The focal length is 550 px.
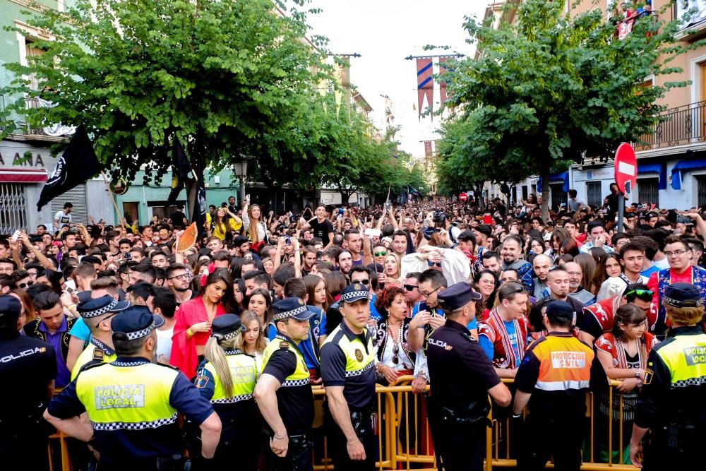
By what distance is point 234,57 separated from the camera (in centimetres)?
1165

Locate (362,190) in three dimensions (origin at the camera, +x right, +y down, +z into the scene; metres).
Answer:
(0.65, -3.06, 37.00)

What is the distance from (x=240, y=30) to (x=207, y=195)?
17.9 m

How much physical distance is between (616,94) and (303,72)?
7.19m

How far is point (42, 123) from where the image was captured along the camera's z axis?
12.7m

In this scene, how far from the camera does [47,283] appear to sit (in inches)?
245

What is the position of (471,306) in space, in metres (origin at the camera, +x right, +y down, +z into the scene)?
(0.81, 0.49, 3.75)

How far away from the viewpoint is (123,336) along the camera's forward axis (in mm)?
3053

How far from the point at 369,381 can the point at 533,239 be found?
545 centimetres

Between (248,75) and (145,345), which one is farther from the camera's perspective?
(248,75)

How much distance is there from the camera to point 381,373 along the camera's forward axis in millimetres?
4672

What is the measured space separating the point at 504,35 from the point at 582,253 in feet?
24.6

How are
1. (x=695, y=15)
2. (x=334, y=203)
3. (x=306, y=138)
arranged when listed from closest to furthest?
(x=695, y=15), (x=306, y=138), (x=334, y=203)

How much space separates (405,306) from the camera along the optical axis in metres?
4.72

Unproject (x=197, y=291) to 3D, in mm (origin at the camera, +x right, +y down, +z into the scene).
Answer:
(-1766, 641, 6188)

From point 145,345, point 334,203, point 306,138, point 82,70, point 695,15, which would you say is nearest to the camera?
point 145,345

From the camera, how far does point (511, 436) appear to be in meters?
4.73

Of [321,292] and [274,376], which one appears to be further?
[321,292]

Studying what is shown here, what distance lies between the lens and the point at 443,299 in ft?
12.0

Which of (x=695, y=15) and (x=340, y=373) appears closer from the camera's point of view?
(x=340, y=373)

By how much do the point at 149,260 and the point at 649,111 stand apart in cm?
1084

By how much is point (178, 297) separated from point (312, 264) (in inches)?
91.5

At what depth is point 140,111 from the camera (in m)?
11.6
